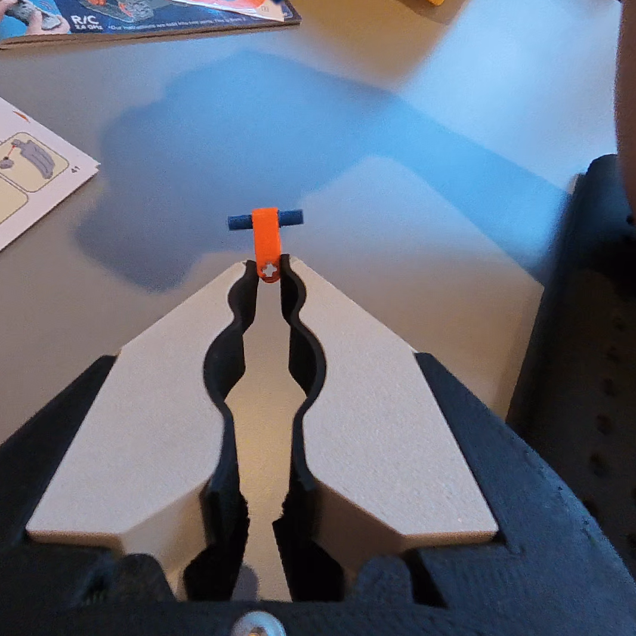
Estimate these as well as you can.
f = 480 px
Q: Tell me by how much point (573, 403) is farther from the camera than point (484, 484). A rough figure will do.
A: 16 cm
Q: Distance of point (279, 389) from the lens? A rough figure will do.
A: 20 cm
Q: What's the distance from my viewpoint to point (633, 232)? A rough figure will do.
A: 31 cm
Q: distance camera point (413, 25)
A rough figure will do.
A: 36 cm
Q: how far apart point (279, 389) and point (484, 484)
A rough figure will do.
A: 13 cm
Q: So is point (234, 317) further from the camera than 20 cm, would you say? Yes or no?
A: No
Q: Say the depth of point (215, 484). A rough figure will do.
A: 7 cm
